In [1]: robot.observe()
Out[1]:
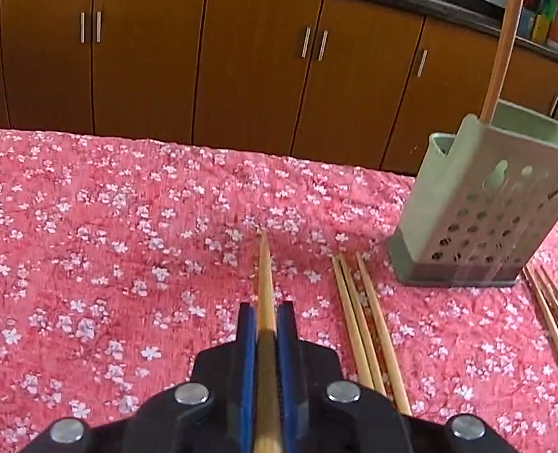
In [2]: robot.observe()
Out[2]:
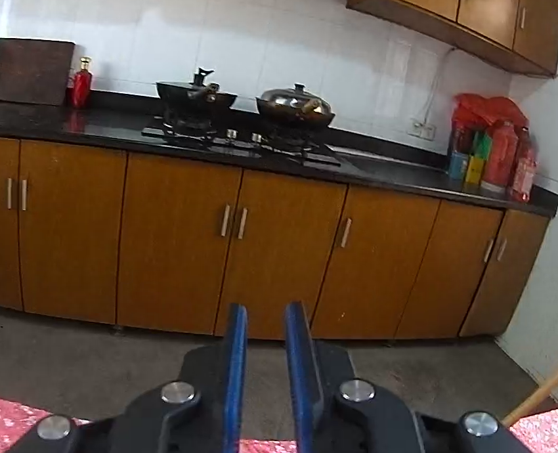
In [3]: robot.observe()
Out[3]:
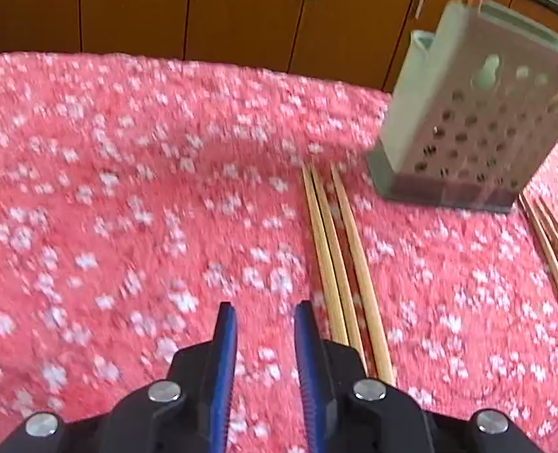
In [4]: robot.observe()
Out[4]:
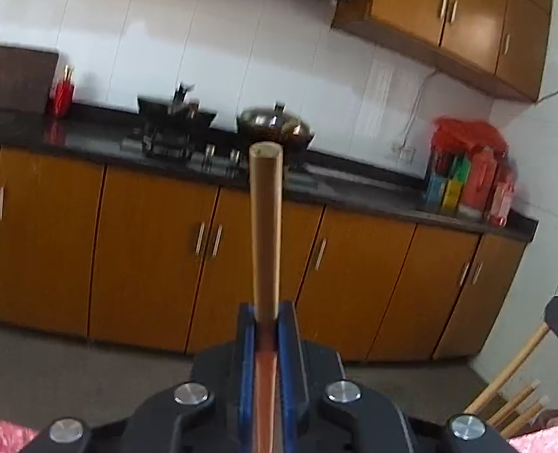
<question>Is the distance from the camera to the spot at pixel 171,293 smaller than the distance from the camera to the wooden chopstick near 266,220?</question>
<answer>no</answer>
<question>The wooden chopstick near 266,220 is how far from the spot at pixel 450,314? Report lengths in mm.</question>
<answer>1916 millimetres</answer>
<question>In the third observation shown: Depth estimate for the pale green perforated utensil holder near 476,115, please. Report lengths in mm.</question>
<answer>226 millimetres</answer>
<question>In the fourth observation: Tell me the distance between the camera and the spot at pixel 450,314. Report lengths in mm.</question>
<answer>1773 millimetres</answer>
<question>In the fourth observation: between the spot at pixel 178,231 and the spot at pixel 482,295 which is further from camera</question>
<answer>the spot at pixel 482,295</answer>
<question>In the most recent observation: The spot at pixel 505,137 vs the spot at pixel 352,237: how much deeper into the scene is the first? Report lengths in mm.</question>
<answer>524 millimetres</answer>
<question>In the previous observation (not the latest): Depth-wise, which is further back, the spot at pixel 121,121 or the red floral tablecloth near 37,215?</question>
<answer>the spot at pixel 121,121</answer>
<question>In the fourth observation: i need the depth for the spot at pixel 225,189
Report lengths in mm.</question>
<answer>1315 millimetres</answer>
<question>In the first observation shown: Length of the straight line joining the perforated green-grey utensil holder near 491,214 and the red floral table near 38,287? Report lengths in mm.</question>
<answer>322 millimetres</answer>
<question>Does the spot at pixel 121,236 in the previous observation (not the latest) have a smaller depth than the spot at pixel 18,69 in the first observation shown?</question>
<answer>yes</answer>
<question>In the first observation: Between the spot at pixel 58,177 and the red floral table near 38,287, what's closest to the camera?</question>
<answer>the red floral table near 38,287</answer>
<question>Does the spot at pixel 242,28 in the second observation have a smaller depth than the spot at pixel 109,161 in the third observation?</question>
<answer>no</answer>
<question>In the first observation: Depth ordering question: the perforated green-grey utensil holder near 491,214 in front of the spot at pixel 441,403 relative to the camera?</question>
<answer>no</answer>
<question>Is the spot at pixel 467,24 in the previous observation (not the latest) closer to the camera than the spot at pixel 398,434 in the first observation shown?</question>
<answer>no</answer>
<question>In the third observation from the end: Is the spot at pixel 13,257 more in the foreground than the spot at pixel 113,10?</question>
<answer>yes</answer>
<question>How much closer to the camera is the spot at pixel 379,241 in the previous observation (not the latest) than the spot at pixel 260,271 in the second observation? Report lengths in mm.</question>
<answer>1209 millimetres</answer>
